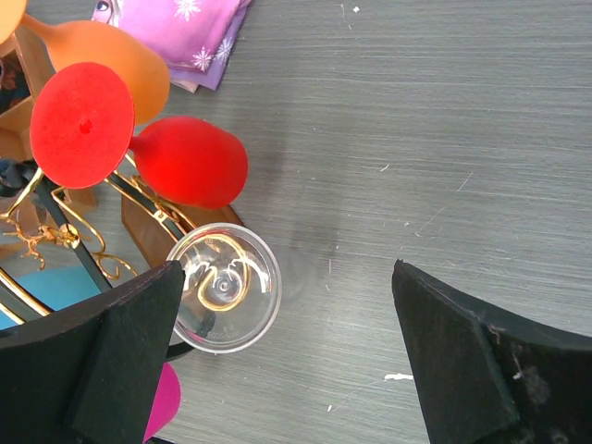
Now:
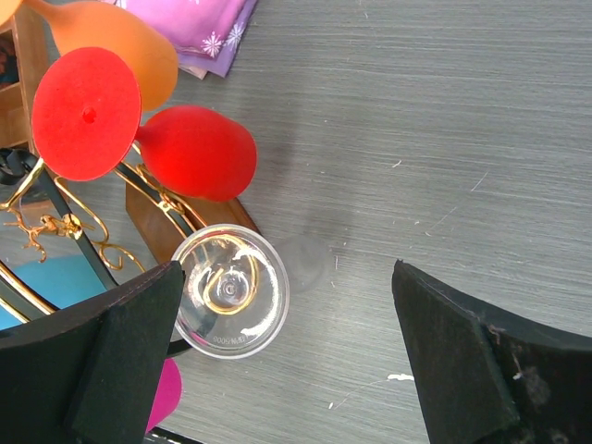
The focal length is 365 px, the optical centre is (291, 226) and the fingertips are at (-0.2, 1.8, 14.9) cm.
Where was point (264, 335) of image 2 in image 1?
[257, 329]
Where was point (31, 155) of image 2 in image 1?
[29, 168]
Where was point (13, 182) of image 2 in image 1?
[11, 194]
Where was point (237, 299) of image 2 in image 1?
[230, 296]
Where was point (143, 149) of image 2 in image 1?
[138, 159]
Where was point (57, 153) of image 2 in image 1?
[55, 162]
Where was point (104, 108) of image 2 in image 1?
[100, 119]
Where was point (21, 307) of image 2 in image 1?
[22, 312]
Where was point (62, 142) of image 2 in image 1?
[59, 152]
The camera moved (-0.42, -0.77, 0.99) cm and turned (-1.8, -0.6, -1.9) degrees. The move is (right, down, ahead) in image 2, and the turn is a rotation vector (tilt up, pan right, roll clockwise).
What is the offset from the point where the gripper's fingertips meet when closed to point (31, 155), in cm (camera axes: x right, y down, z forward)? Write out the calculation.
Match in image 1: (29, 168)
Lens distortion: small
Corrected for the turn = (29, 168) rotated by (1.8, 0.6, 1.9) degrees = (35, 148)
Shift in y = 148 - 155 = -7 px, too small to triangulate
Estimated depth ≈ 28.6 cm
Right of the camera ≈ -20.6 cm
Down from the camera ≈ -5.6 cm
Offset = (right, down, depth) - fingertips = (-20.6, -5.6, 28.6) - (-0.2, 1.8, 14.9) = (-20.4, -7.4, 13.7) cm
Between the fingers? no
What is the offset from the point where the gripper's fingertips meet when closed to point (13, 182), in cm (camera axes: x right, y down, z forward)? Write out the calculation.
Match in image 1: (11, 194)
Lens distortion: small
Corrected for the turn = (11, 194) rotated by (1.8, 0.6, 1.9) degrees = (17, 174)
Shift in y = 174 - 182 = -8 px, too small to triangulate
Estimated depth ≈ 26.8 cm
Right of the camera ≈ -20.7 cm
Down from the camera ≈ -3.2 cm
Offset = (right, down, depth) - fingertips = (-20.7, -3.2, 26.8) - (-0.2, 1.8, 14.9) = (-20.5, -5.0, 11.9) cm
Between the fingers? no
